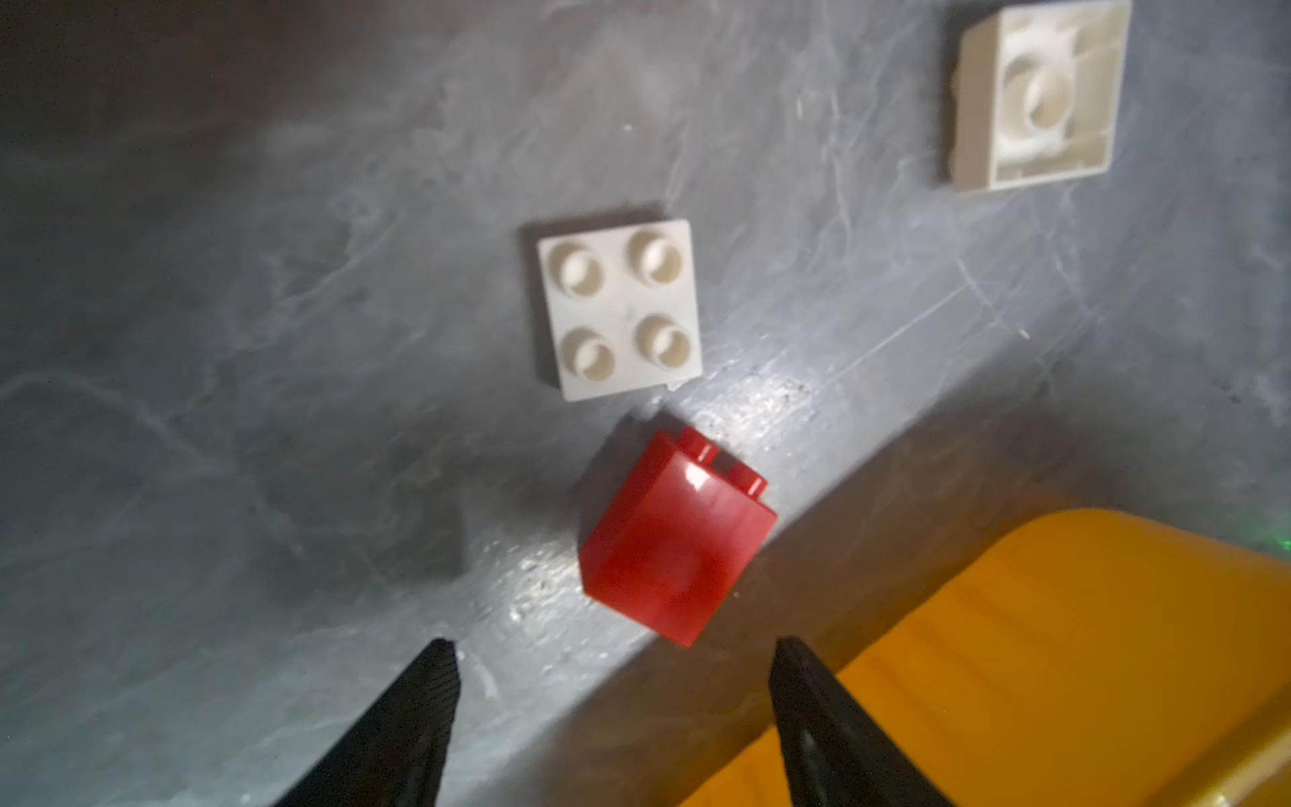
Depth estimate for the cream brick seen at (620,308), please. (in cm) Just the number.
9.5
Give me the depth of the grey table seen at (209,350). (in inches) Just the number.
3.6
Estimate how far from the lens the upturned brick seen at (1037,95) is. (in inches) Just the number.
3.9
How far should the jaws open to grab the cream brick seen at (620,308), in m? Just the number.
0.032
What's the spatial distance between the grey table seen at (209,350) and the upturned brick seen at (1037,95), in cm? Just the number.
18.4
